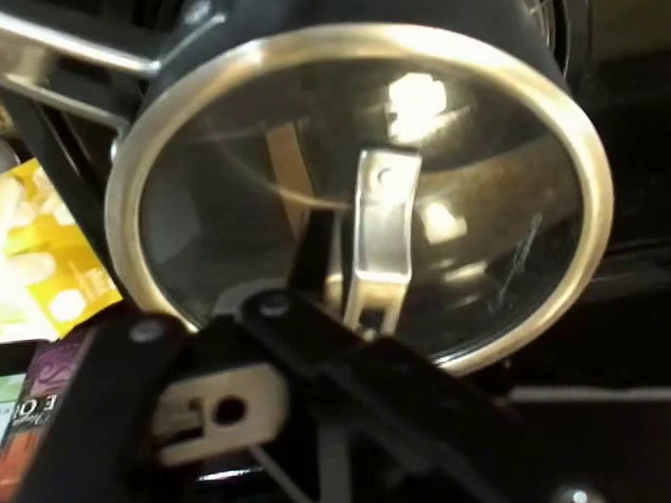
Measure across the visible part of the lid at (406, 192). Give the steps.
Real span ~ 16.8 cm
Opposite edges: (123, 146), (608, 226)
Span in pixels = sqrt((608 - 123)**2 + (226 - 146)**2) = 492 px
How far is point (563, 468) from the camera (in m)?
0.073
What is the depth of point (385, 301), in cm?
22.2
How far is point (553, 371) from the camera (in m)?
0.461
